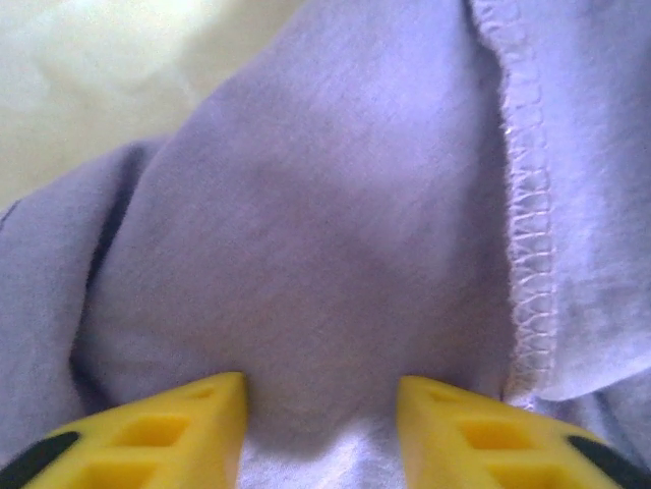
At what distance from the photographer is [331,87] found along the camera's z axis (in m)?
0.084

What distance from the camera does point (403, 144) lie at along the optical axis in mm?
87

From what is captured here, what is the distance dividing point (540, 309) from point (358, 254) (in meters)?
0.042

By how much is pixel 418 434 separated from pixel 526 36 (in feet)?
0.281

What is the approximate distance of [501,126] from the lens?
0.286 ft

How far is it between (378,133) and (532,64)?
3.6 centimetres

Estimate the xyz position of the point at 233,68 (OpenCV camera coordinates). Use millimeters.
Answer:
(-19, -40, 89)

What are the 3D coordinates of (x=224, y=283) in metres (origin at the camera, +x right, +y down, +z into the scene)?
(-0.020, 0.008, 0.087)

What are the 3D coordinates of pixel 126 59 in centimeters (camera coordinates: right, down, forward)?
(-4.0, -3.9, 8.3)

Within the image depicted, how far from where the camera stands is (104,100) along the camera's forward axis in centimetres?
8.3

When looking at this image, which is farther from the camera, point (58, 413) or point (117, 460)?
point (58, 413)

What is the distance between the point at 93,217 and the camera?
3.26 inches

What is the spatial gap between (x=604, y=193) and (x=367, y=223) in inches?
2.06

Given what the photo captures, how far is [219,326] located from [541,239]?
7.3cm

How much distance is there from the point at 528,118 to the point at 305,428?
0.085m

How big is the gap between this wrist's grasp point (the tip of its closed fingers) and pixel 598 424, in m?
0.069

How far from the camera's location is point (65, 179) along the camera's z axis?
0.082m

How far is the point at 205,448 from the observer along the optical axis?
0.065m

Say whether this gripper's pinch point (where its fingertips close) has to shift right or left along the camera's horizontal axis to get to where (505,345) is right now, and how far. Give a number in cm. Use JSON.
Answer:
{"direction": "right", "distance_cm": 4.2}

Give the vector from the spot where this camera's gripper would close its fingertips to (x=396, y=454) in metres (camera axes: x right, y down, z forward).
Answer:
(0.018, 0.016, 0.002)

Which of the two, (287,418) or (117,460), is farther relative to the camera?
(287,418)

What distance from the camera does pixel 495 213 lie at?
89mm

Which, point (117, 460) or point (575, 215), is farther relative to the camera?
point (575, 215)

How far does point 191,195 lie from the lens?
0.085 m
